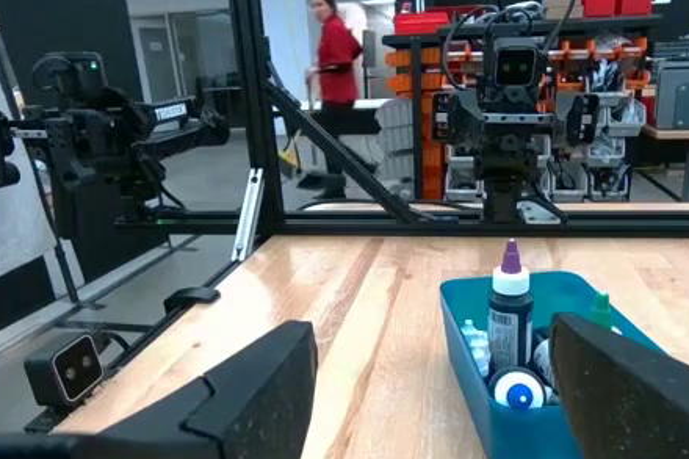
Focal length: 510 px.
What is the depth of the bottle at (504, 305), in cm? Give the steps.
Real size: about 2.8 cm
Opposite edges: (489, 305), (531, 305)
Size in the image = 531 - 489 = 42 px
Depth = focal length * real size / size in the image = 510 * 2.8 / 42 = 34.0 cm
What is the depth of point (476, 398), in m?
0.345
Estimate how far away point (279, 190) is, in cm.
80.0
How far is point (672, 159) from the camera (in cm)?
231.5
